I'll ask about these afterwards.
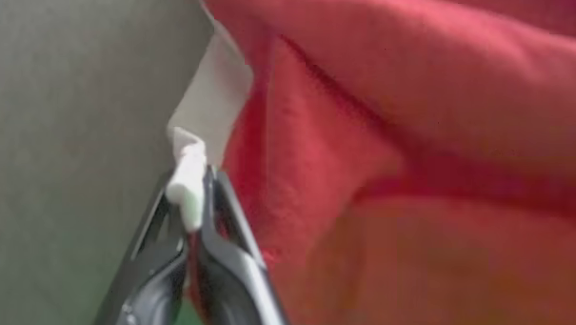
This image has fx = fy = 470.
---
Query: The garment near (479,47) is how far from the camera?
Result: I'd estimate 12.3 centimeters.
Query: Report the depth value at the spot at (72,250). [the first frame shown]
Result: Around 11.4 centimeters.
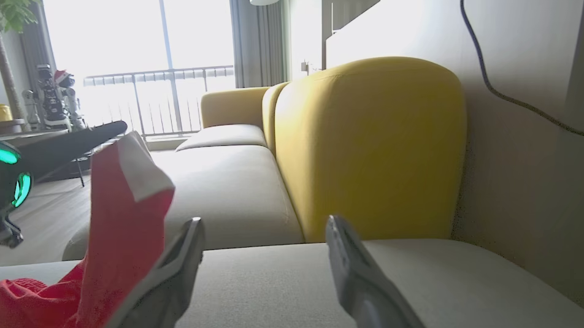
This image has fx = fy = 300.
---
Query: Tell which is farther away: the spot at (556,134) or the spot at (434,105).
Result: The spot at (434,105) lies farther out.
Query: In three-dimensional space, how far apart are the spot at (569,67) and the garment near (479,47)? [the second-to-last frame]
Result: I get 2.0 centimeters.
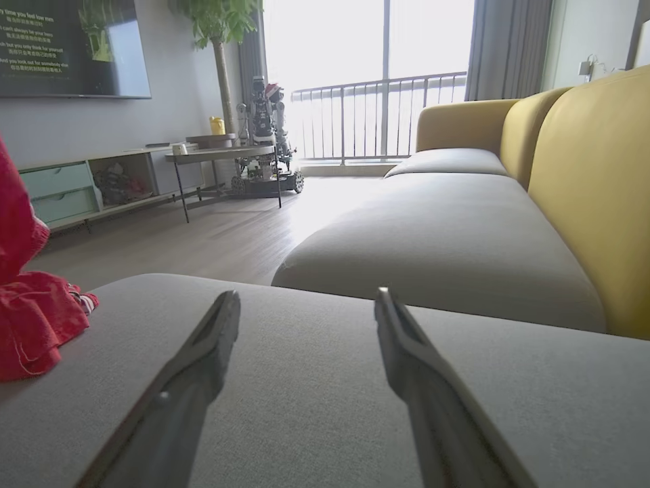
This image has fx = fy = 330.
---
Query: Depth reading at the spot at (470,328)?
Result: Its depth is about 35.6 centimeters.
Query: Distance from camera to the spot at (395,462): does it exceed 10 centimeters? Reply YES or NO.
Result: YES
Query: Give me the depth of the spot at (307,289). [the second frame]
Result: It's about 37.3 centimeters away.
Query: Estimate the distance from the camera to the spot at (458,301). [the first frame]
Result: About 11.6 centimeters from the camera.
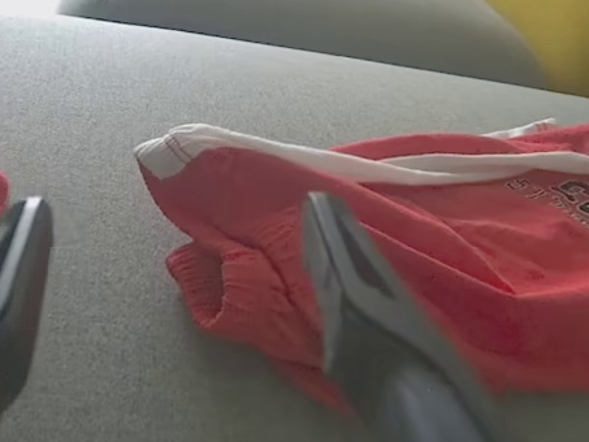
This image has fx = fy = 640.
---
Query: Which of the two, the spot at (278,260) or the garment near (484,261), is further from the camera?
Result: The garment near (484,261).
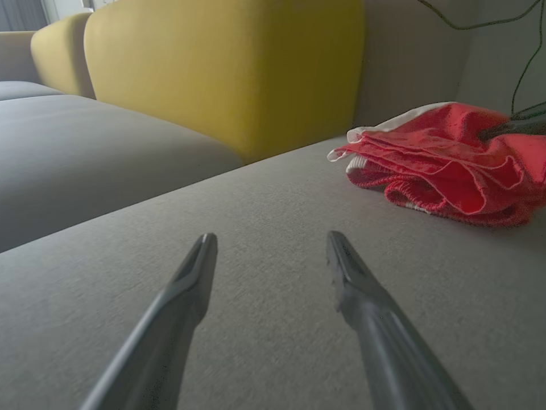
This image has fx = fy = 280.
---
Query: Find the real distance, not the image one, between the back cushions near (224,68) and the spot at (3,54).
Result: The distance is about 225.2 centimeters.
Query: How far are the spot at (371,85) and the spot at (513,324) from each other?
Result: Looks like 65.6 centimeters.
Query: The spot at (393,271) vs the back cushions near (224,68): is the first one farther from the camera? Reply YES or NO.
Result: NO
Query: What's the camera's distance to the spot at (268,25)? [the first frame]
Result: 12.9 centimeters from the camera.
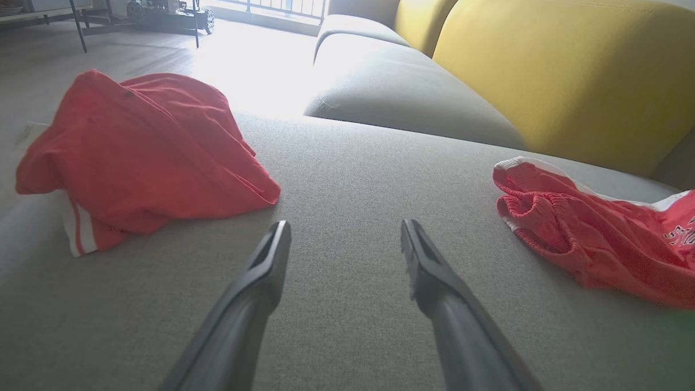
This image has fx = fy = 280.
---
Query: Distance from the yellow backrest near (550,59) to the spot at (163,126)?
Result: About 89.3 centimeters apart.
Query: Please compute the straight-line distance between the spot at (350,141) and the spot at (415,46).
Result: Somewhere around 167.6 centimeters.
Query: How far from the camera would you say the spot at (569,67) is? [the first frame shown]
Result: Estimated at 12.3 centimeters.
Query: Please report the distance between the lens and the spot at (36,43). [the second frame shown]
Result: 327.7 centimeters.
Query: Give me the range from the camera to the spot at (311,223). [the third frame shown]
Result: Somewhere near 220.3 centimeters.
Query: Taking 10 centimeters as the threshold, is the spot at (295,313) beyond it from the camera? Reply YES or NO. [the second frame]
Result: YES
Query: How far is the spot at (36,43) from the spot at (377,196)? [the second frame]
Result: 432.5 centimeters
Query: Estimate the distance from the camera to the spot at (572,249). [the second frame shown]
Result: 49.4 centimeters from the camera.
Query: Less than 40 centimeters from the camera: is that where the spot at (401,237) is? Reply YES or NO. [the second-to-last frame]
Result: YES
